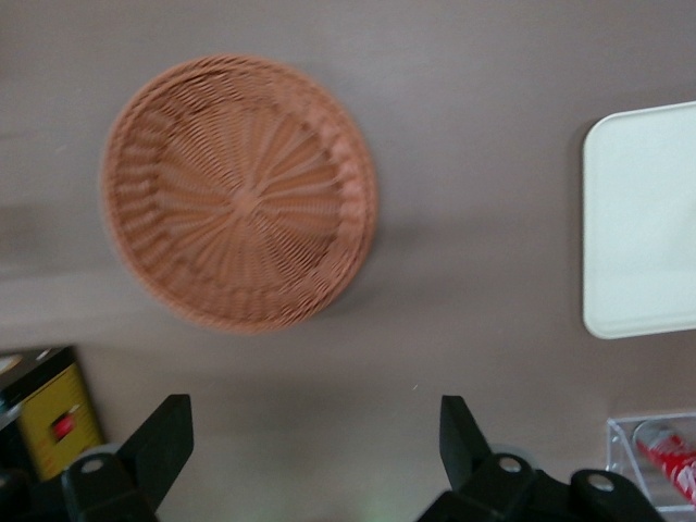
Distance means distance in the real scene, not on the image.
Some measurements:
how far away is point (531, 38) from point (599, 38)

roughly 71 mm

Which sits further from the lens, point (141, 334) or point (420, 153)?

point (141, 334)

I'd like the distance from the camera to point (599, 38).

roughly 443 mm

